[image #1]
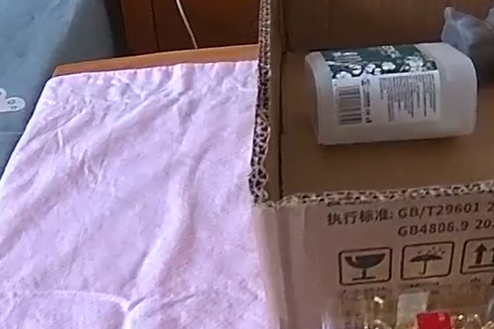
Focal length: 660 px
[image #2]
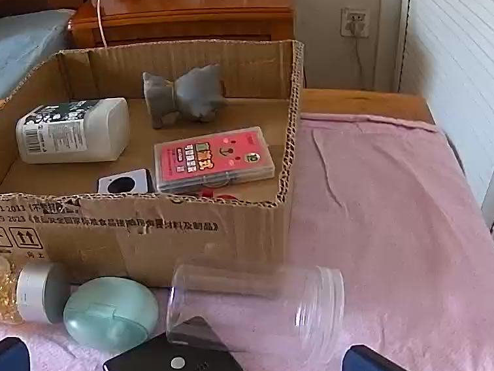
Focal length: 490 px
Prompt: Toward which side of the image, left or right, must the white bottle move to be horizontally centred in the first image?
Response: left

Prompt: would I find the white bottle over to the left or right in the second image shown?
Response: left

